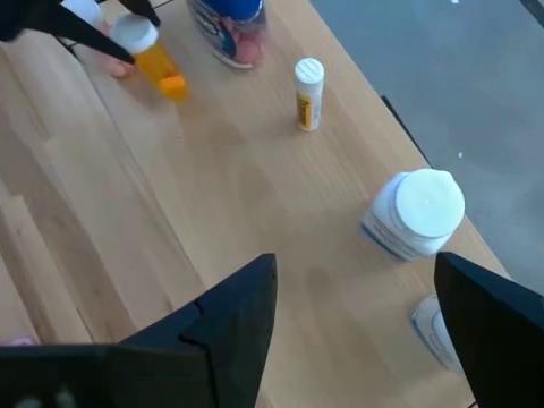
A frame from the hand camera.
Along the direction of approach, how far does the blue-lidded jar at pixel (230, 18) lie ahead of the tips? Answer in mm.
About 172 mm along the axis.

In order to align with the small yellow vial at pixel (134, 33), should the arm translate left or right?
left

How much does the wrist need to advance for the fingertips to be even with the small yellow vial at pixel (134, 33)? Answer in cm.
I'd say 15.7 cm.

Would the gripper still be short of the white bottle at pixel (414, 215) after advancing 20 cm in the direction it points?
no

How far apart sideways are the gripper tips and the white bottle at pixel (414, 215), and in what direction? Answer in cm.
Maybe 3.6 cm right.

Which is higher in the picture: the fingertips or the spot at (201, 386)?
The fingertips are higher in the picture.

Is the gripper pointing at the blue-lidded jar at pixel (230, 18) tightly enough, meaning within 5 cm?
no

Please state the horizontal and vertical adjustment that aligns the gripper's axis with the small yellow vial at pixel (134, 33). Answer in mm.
It's 133 mm left and 76 mm up in the gripper's frame.

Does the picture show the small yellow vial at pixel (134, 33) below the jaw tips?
No.

